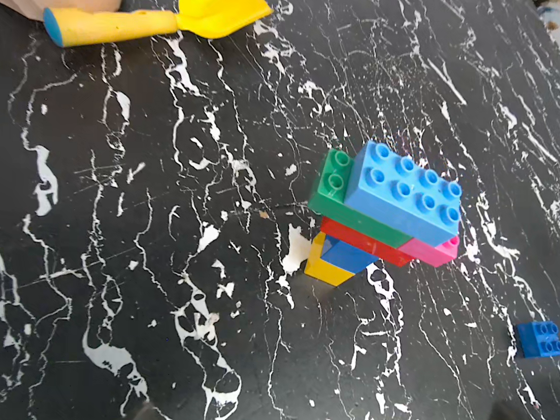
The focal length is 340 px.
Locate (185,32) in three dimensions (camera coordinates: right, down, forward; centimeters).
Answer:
(-8.9, -16.2, 35.9)

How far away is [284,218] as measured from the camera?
30.4 cm

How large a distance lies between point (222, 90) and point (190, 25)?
2.69 inches

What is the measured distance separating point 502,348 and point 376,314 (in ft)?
0.479

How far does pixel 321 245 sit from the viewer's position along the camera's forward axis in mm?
265

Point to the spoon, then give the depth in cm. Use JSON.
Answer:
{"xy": [218, 4], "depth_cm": 37.2}

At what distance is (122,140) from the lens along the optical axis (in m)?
0.295

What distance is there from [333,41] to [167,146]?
241mm

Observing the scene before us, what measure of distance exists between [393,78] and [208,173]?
0.880ft

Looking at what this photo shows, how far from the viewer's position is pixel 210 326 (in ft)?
0.833

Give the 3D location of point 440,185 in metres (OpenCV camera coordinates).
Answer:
(0.094, -0.013, 0.188)

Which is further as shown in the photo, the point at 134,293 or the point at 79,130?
the point at 79,130

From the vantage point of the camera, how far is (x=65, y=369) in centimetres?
22.4

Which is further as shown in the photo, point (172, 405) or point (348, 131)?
point (348, 131)

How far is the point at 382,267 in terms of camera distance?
310 mm

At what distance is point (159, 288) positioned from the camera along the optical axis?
10.07 inches

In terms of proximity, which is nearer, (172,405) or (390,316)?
(172,405)

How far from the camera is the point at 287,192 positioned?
0.315m

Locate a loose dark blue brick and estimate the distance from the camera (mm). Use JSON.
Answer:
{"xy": [537, 338], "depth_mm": 301}
